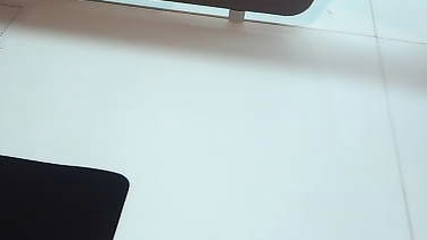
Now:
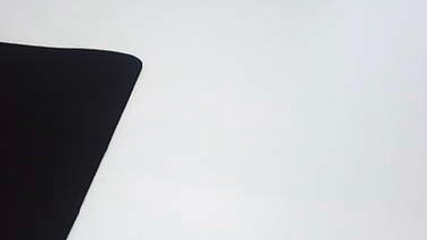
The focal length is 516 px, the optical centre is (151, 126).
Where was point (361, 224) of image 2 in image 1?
out of view
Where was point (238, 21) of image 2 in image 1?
[209, 131]
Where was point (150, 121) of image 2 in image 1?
out of view
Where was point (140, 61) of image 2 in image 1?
[128, 181]
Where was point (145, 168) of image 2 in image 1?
out of view
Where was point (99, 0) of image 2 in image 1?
[94, 104]
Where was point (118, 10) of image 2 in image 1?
[111, 117]
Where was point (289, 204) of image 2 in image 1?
out of view
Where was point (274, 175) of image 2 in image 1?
out of view
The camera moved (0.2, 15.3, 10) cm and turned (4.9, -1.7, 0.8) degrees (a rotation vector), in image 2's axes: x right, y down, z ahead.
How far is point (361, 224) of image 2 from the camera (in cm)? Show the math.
Same point in image 1: out of view, so can't triangulate
Estimated depth ≈ 28.5 cm
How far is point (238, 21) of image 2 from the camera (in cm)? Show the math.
Same point in image 1: (209, 131)
Lens distortion: small
Corrected for the turn = (209, 131) rotated by (-4.9, 1.7, -0.8) degrees = (225, 174)
Disparity in y = 174 - 21 = 153 px
Pixels from centre = 174 - 126 = 48 px
Depth = (focal length × move down - pixels from centre × move ahead) / disparity = (516 × 15.3 - 48 × 10) / 153 = (7894.8 - 480) / 153 = 7414.8 / 153 = 48.5 cm
